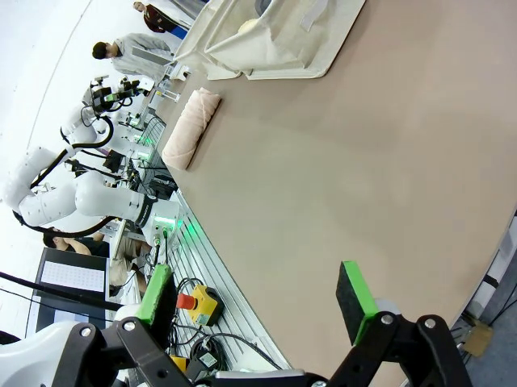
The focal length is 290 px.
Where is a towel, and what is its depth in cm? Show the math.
Position in the image: (178, 151)
Opposite edges: (171, 166), (208, 91)
Size in pixels = √((208 - 171)² + (166 - 91)²) = 84 px
True size ≈ 21.3 cm
Distance from the camera = focal length × true size / size in pixels = 290 × 21.3 / 84 = 73.5 cm
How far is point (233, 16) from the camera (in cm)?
54.8
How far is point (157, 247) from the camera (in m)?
1.060
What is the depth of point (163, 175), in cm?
198.7
